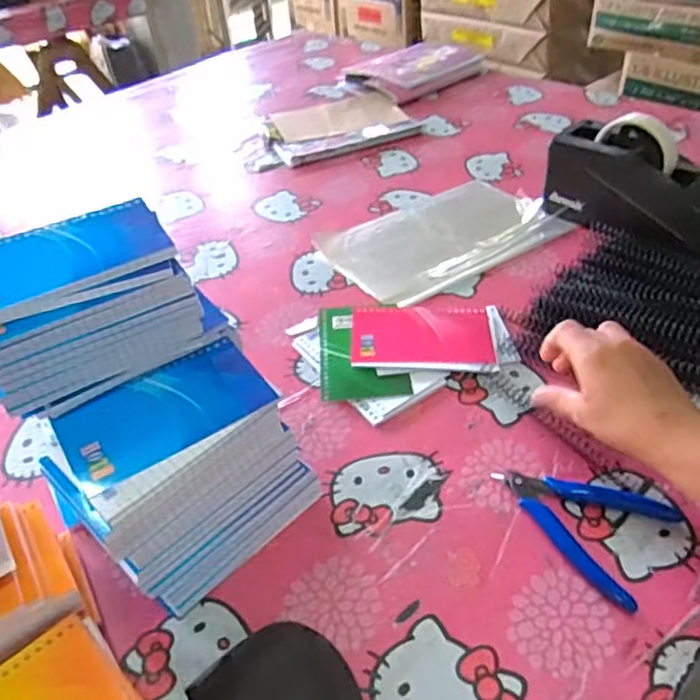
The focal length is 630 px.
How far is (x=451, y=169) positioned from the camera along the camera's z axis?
0.857 meters

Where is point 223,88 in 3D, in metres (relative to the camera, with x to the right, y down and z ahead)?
(-0.241, -0.500, 1.204)

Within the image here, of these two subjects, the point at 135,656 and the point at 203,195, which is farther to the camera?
the point at 203,195

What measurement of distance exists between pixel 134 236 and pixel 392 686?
329 millimetres

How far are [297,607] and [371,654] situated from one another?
0.057 metres

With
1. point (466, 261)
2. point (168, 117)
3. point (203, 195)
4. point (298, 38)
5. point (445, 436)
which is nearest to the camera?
point (445, 436)

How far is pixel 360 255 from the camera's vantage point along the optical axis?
71.5cm

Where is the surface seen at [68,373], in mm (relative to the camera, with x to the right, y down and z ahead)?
(-181, 15, 405)

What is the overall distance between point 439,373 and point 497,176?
39.0 centimetres

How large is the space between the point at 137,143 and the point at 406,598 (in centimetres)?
88.3

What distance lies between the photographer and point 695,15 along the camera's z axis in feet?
5.222

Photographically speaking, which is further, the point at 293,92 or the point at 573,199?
the point at 293,92

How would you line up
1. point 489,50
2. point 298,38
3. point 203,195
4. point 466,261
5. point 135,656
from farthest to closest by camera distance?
point 489,50 > point 298,38 > point 203,195 > point 466,261 > point 135,656

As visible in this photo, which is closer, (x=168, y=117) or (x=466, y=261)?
(x=466, y=261)

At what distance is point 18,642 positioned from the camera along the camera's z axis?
35.8cm

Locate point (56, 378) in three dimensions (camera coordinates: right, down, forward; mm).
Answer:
(-187, 18, 402)

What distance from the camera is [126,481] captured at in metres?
0.373

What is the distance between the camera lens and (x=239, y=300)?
667mm

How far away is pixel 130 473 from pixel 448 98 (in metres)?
0.875

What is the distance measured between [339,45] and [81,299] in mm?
1124

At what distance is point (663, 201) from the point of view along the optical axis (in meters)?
0.647

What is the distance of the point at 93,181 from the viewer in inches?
37.11

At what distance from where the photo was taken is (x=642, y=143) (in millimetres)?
652
